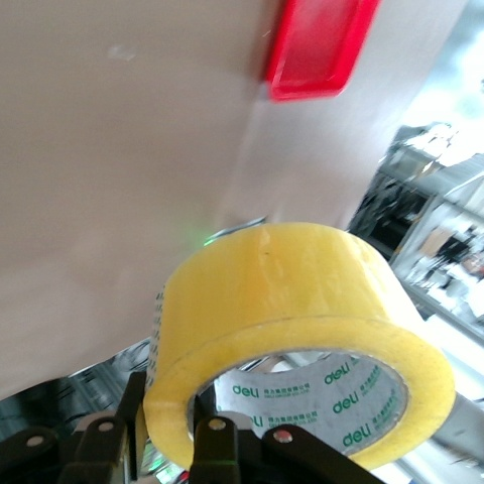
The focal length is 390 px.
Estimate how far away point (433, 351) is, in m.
0.119
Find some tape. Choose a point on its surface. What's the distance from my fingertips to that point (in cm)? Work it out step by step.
Where the fingertips would meet: pixel (172, 394), depth: about 16.4 cm
Tape: pixel (307, 291), depth: about 11.5 cm
Forward = object depth - fingertip depth = 11.5 - 16.4 = -4.9 cm
Right of the fingertips: about 4.3 cm
Down from the fingertips: about -4.9 cm
Straight-line distance = sqrt(forward^2 + right^2 + down^2) = sqrt((-4.9)^2 + 4.3^2 + (-4.9)^2) = 8.2 cm
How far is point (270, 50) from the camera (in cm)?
66.5
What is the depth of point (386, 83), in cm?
103.4
